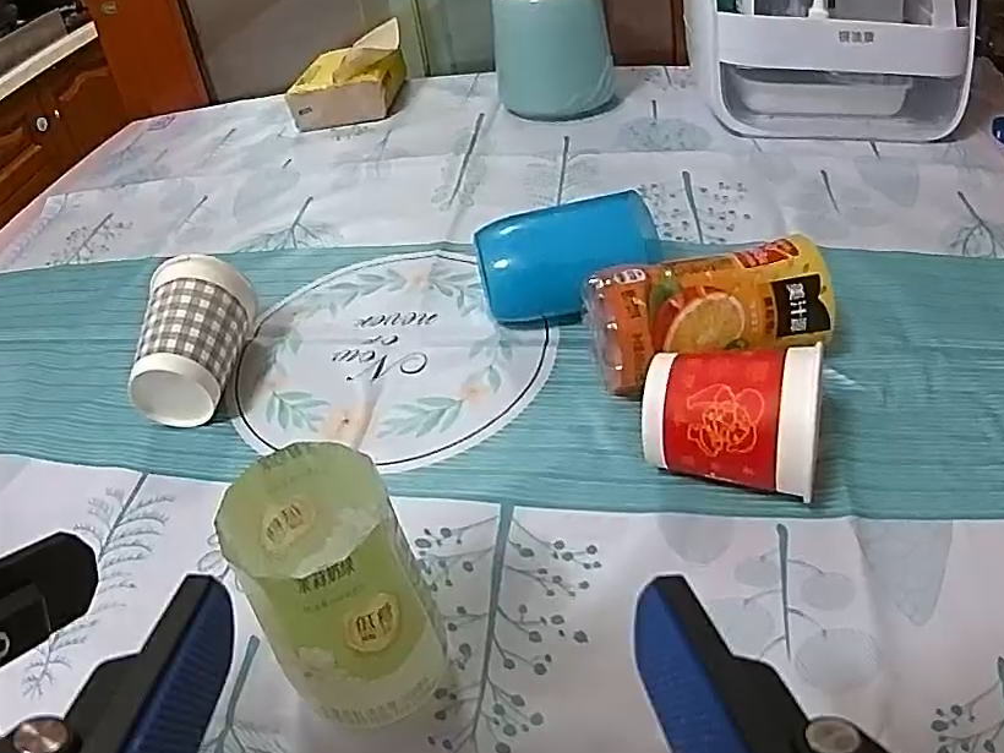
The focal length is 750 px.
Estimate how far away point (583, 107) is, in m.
0.649
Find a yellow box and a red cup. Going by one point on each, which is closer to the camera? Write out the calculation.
Yellow box: at (345, 86), depth ≈ 70.8 cm
Red cup: at (720, 416), depth ≈ 29.5 cm
Compare the depths: 29.5 < 70.8
Answer: red cup
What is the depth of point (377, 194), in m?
0.604
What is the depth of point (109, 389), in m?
0.470
